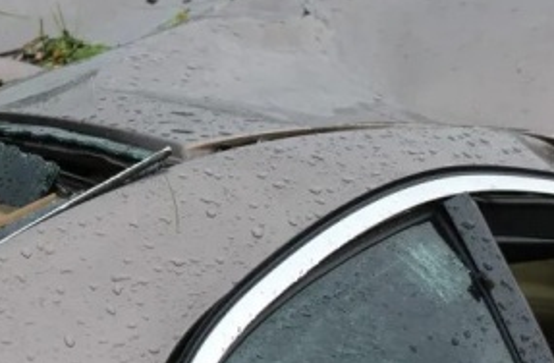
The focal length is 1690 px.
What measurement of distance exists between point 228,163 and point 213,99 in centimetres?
25

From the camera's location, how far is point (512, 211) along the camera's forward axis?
6.85 feet

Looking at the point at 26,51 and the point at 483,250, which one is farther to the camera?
the point at 26,51

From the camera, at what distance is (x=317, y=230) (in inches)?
75.2

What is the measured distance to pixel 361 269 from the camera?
193 cm

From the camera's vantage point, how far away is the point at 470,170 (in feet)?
6.76

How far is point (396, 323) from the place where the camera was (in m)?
1.93

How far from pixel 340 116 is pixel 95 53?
534 mm

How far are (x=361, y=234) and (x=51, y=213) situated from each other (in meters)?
0.36

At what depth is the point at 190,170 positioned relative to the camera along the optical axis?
202 centimetres

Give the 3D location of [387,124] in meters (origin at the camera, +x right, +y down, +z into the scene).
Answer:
(0.14, -0.07, 2.23)

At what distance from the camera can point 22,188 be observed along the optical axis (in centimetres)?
214

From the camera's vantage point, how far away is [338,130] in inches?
85.7

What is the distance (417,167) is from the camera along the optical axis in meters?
2.04

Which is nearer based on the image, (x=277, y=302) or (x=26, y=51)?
(x=277, y=302)

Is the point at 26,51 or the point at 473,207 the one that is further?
the point at 26,51

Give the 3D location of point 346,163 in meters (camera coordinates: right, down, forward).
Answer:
(0.08, -0.02, 2.05)

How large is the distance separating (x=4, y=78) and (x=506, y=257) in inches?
34.5

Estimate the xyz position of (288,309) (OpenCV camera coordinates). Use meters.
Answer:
(0.01, 0.14, 1.86)

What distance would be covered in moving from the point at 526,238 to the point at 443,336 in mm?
242

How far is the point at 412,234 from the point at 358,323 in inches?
5.5
